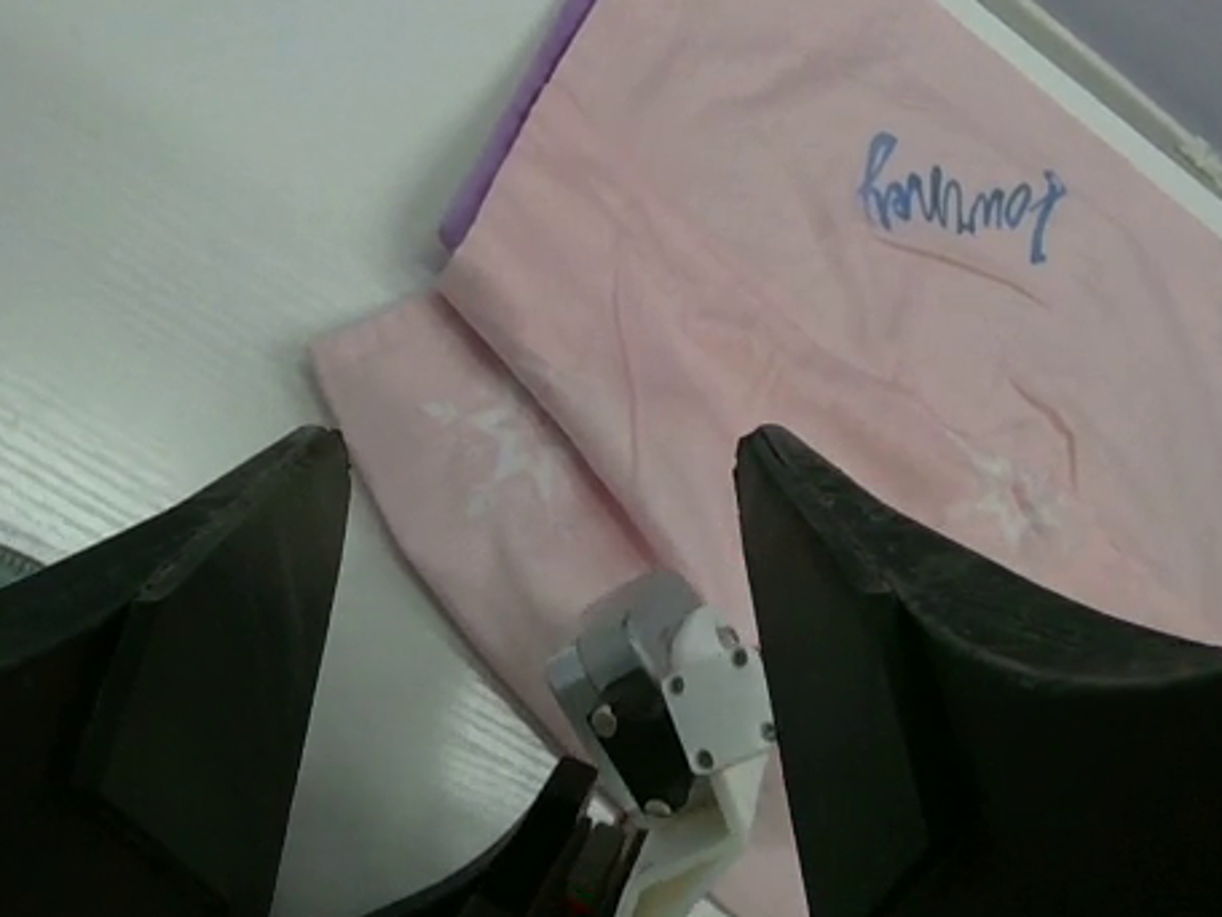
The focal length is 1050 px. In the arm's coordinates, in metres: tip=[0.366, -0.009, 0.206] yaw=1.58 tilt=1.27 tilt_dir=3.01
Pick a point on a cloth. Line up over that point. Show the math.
Cloth: pixel (781, 199)
Spot straight below the gripper: (298, 582)
Offset right in the image ≈ 0.178 m
Offset up in the image ≈ 0.160 m
Image right, in the arm's axes = (cos(yaw), sin(yaw)) = (cos(1.58), sin(1.58)) = (-0.009, 1.000)
Image up, in the arm's axes = (-sin(yaw), cos(yaw)) = (-1.000, -0.009)
Move = offset right × image right + offset up × image up = 0.178 × (-0.009, 1.000) + 0.160 × (-1.000, -0.009) = (-0.162, 0.177) m
Goal = tip + move = (0.366, -0.009) + (-0.162, 0.177) = (0.204, 0.168) m
Length of the move = √((-0.162)² + 0.177²) = 0.240 m
Already lined up (within 0.02 m)? 0.240 ≥ 0.02, so no
